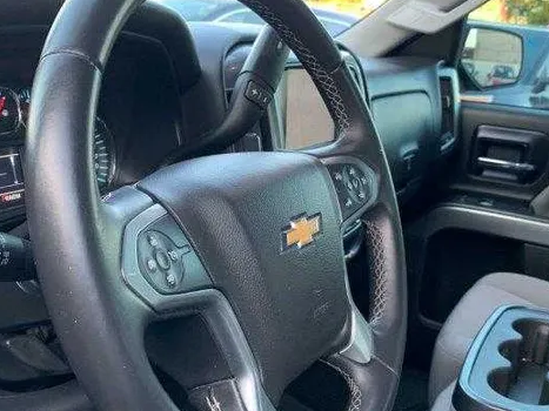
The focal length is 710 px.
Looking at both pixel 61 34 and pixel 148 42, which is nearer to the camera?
pixel 61 34

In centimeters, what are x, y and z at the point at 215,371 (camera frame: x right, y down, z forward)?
(-6, 18, 75)

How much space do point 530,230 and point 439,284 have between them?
1.12 feet

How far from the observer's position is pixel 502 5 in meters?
2.22

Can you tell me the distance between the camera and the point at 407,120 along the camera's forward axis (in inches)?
80.0

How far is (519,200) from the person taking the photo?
2280mm

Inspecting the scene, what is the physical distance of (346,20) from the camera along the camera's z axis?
242 cm

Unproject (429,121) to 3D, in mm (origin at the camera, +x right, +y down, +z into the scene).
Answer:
(479, -259, 2192)

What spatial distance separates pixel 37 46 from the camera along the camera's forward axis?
979 millimetres

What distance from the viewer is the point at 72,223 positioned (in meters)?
0.57

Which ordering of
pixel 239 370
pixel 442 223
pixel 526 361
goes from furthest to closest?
pixel 442 223
pixel 526 361
pixel 239 370

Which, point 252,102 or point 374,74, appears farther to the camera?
point 374,74

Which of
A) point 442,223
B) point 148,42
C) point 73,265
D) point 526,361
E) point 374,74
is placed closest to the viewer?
point 73,265

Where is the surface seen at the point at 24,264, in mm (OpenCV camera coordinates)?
(-247, 59, 703)

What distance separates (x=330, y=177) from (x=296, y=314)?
0.23 meters

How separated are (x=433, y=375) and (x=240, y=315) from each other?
2.90ft

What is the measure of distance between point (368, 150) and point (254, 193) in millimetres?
316

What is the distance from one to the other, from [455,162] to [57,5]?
1.76 meters

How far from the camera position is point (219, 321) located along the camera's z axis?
2.47 ft

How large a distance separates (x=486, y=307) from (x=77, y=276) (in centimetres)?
128

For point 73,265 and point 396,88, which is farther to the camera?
point 396,88

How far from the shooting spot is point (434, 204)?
2.36 metres

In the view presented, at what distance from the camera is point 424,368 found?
2298 mm
